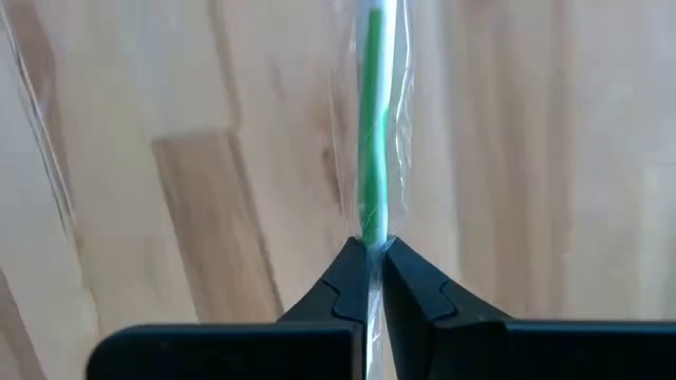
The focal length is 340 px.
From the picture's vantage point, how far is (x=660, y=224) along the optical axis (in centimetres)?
16.1

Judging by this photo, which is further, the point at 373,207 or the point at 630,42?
the point at 630,42

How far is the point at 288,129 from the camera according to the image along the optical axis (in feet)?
0.495

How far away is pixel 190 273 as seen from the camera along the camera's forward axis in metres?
0.166

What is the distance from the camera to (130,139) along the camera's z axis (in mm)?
151

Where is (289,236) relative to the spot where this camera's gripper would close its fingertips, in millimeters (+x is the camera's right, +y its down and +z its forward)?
(-36, 4, 52)

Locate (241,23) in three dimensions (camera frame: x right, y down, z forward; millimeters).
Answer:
(-43, -69, 141)

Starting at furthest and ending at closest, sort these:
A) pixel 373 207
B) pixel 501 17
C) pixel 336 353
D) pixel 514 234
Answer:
1. pixel 514 234
2. pixel 501 17
3. pixel 373 207
4. pixel 336 353

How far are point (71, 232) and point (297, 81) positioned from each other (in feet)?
0.424

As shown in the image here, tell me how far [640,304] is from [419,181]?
13.1cm

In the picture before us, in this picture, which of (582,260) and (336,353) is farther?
(582,260)

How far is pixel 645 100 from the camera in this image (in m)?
0.149

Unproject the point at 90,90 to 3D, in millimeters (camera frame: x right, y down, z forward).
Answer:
(-110, -43, 146)

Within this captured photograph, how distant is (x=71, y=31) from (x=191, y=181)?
0.078m

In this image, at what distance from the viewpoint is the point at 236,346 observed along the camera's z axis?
0.034 meters

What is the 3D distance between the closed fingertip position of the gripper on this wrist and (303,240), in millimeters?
61

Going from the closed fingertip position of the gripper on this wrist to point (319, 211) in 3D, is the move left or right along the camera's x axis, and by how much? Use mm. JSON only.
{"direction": "left", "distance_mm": 22}

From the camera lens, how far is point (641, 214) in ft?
0.526

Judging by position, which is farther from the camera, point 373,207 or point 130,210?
point 130,210

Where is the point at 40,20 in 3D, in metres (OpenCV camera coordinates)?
(-0.126, -0.070, 0.140)

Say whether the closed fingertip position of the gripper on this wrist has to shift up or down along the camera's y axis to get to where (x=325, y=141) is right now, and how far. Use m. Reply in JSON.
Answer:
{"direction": "up", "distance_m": 0.040}

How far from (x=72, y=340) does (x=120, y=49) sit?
0.483 feet

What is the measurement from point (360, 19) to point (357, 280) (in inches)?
4.42

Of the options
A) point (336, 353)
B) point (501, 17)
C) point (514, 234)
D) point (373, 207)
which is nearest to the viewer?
point (336, 353)

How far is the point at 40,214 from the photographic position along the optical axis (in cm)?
15.9

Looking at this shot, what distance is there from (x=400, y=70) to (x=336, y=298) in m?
0.110

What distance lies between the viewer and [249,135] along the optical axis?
5.95 inches
